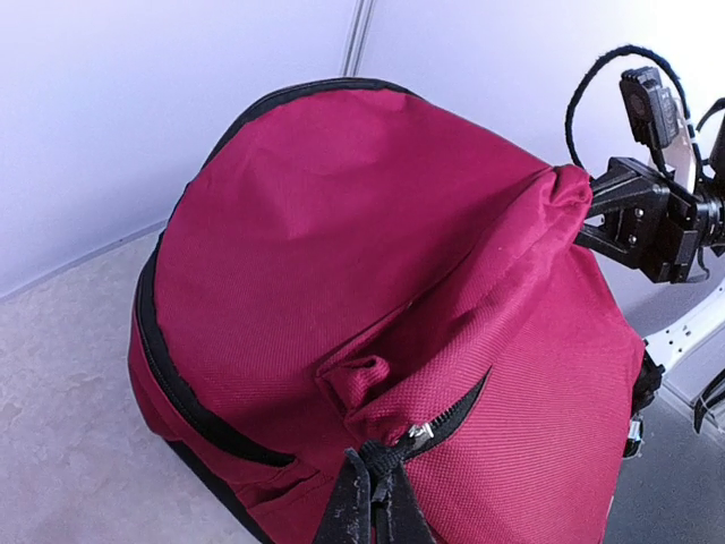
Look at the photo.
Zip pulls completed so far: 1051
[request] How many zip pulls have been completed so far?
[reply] So far, 1051 zip pulls have been completed.
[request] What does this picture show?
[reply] A dark pink-red backpack with black zips is being held by black robotic grippers above a pale surface, with plain light walls behind it.
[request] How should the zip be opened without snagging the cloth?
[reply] Hold the fabric taut beside the zip and draw the pull gently along its track.
[request] By how much does the camera's distance to the black zip at 448,414 exceed its distance to the spot at pixel 340,482? I need it in inches.
[reply] 1.6 inches
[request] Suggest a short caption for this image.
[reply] Robot grippers handling a backpack
